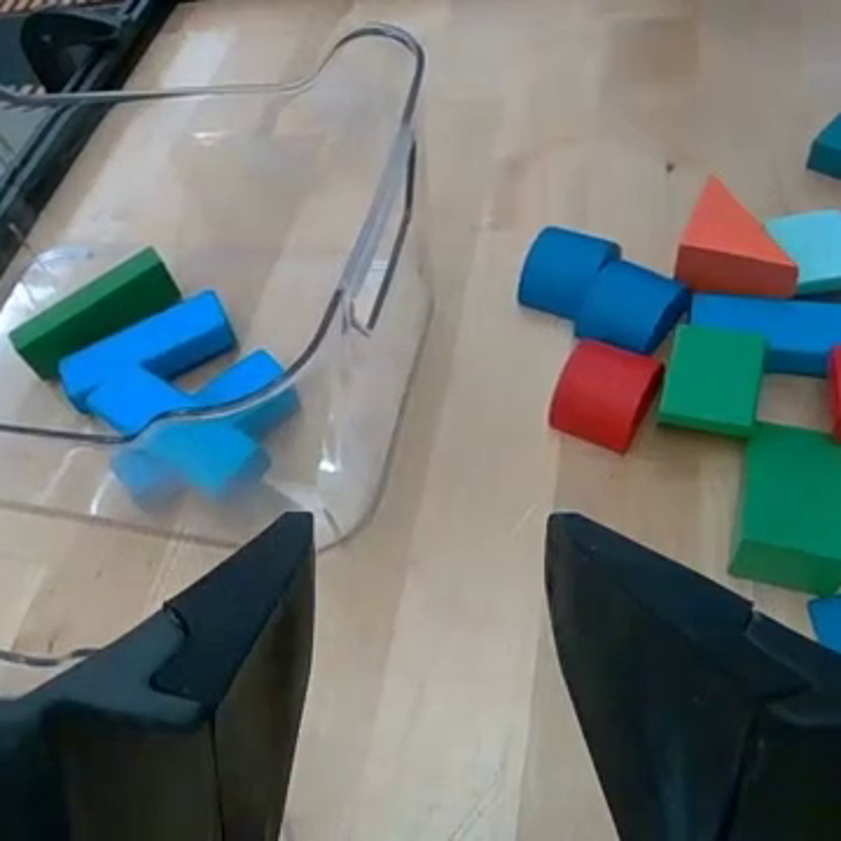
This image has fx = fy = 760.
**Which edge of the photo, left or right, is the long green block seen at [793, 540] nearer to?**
right

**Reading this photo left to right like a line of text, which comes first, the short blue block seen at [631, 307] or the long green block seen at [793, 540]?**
the short blue block

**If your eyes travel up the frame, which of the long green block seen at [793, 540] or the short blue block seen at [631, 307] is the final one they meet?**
the short blue block

